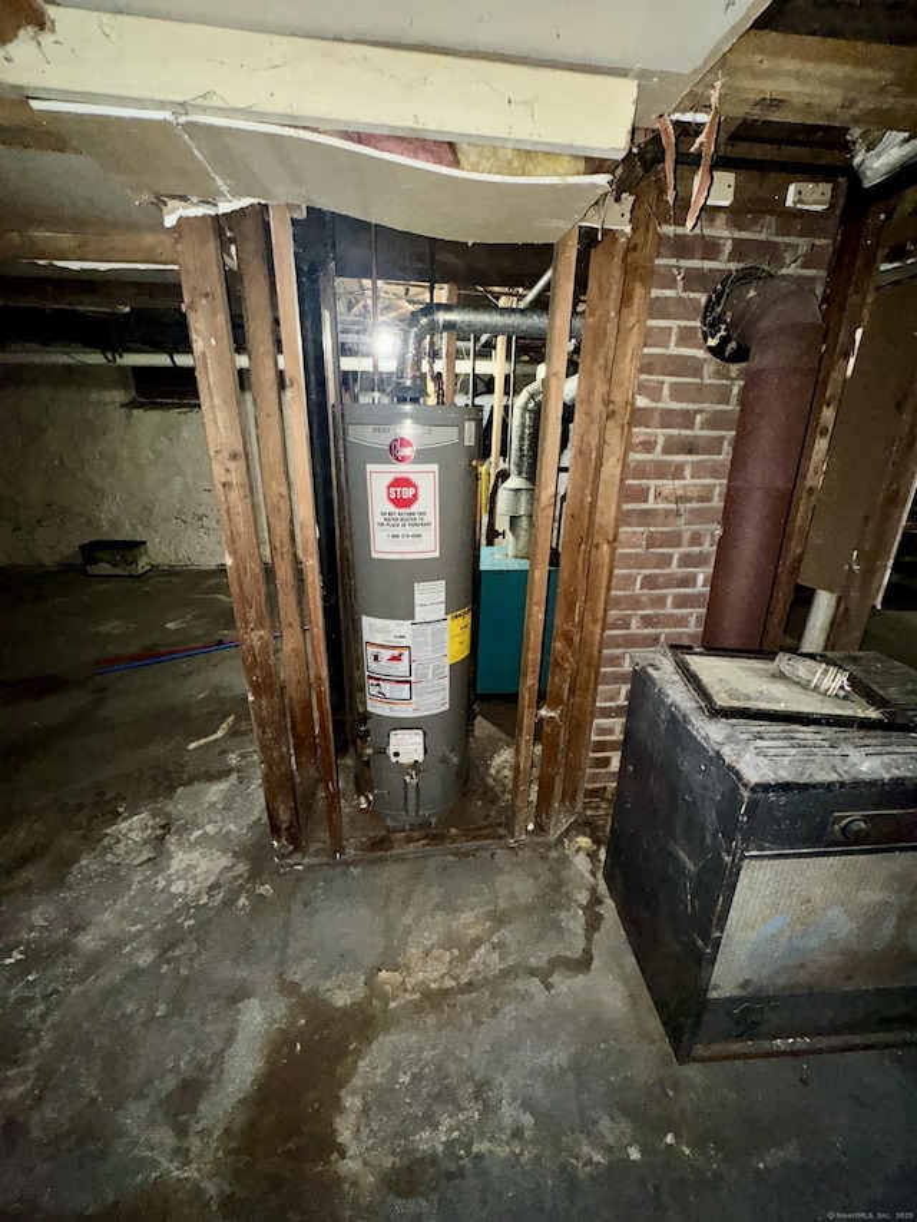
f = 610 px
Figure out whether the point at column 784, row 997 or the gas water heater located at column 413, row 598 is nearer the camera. The point at column 784, row 997.
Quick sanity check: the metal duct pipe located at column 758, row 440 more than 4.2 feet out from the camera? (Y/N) Y.
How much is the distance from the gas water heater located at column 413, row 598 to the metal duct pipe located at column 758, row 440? Approximately 4.1 feet.
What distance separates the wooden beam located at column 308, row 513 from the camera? Approximately 6.2 feet.
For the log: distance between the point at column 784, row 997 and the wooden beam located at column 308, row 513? Approximately 6.4 feet.
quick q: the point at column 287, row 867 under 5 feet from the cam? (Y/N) N.
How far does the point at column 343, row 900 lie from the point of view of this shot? Approximately 7.3 feet.
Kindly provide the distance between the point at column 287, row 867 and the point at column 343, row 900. Approximately 0.9 feet.
